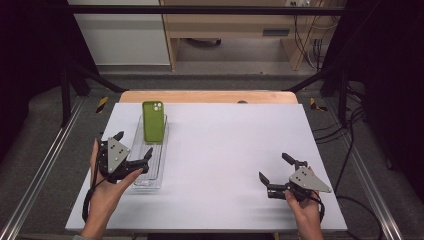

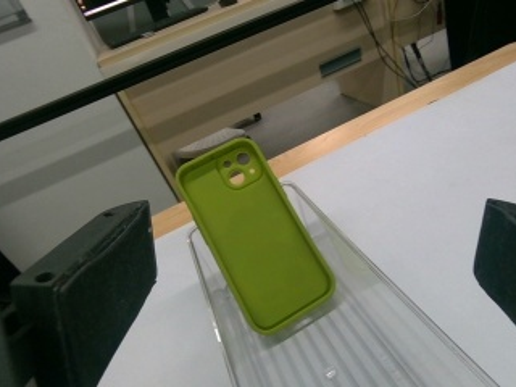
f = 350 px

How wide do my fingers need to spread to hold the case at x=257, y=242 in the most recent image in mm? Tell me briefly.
About 75mm across.
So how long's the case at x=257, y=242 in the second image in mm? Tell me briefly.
close to 155mm
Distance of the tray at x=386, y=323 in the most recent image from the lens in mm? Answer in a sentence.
Its depth is about 252mm.
